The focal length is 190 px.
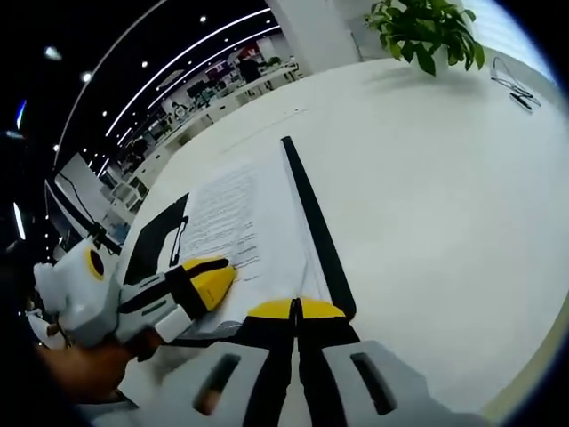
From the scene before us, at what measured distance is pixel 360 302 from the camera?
12.1cm

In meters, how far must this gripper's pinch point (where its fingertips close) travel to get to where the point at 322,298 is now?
0.018

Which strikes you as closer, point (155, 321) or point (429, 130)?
point (155, 321)

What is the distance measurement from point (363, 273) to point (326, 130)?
25.4 cm

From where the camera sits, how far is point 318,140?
0.280m

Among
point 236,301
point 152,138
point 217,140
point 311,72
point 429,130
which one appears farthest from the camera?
point 152,138

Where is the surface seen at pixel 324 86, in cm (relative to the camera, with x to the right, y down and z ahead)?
(11.2, -44.5, 51.8)

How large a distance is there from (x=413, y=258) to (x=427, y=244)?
1.8 centimetres

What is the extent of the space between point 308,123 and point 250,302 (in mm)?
338

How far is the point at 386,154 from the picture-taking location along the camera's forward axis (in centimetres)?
20.3

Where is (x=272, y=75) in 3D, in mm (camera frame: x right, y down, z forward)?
(-265, -1958, 2024)

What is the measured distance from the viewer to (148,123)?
12.415 feet

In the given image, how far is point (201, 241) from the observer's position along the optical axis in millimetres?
228

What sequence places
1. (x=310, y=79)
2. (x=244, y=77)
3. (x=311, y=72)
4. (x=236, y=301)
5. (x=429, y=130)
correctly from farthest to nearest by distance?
(x=244, y=77), (x=311, y=72), (x=310, y=79), (x=429, y=130), (x=236, y=301)

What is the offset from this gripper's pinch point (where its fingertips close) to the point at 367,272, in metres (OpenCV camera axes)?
(0.055, -0.020, 0.007)

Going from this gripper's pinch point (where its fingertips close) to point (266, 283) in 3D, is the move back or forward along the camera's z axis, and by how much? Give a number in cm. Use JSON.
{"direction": "forward", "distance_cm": 2.4}

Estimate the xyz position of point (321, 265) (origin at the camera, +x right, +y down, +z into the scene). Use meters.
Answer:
(0.024, 0.039, 0.150)

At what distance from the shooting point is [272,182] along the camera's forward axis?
0.239 metres

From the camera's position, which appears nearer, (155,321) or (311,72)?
(155,321)

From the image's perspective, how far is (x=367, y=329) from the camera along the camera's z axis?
10.6cm

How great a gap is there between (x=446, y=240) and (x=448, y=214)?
2.8 cm

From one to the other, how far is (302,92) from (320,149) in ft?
1.443

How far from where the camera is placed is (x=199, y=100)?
4.277m

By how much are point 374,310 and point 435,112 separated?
33.5cm

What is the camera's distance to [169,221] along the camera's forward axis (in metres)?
0.345

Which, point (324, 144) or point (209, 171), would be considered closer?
point (324, 144)

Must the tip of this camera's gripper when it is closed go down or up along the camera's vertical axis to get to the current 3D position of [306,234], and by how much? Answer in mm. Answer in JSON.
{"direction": "up", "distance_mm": 47}
